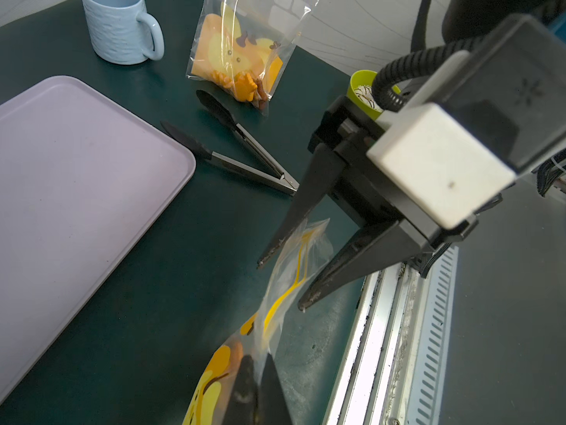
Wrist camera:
Q1. What's the approach distance from the fingertips to the lilac tray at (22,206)?
A1. about 23.5 centimeters

